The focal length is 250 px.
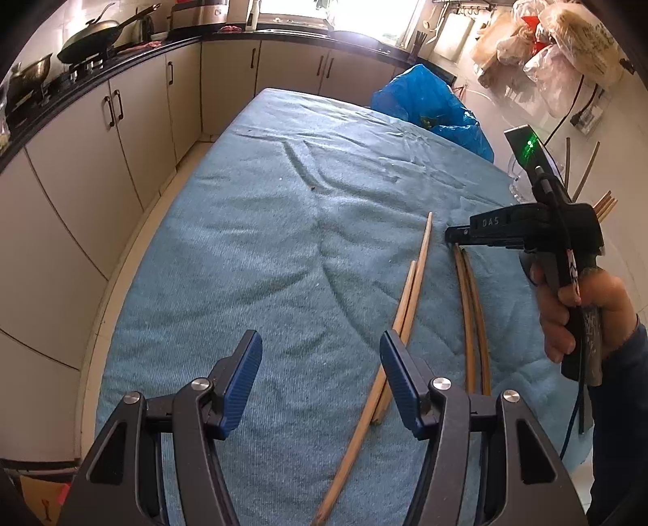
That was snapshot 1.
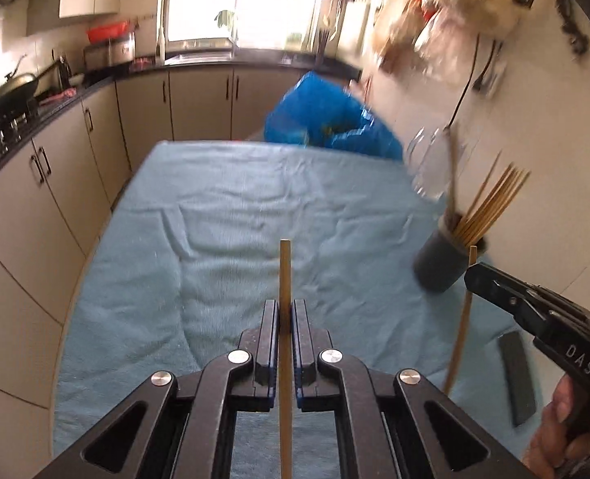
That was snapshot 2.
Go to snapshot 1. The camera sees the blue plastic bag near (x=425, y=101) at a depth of 613 millimeters.
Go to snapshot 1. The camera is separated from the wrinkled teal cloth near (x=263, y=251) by 199 millimeters.
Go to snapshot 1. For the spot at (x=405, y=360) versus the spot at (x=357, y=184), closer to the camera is the spot at (x=405, y=360).
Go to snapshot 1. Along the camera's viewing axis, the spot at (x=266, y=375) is 149 millimeters out.
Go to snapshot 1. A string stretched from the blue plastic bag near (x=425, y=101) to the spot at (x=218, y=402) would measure 884 millimeters.
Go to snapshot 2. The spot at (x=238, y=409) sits 66 millimeters from the camera.
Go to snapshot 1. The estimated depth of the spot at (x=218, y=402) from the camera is 70 millimeters.
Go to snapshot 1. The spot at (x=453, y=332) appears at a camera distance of 201 millimeters.
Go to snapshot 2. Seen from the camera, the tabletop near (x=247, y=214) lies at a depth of 369 millimeters.
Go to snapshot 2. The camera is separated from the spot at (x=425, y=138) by 462 millimeters.
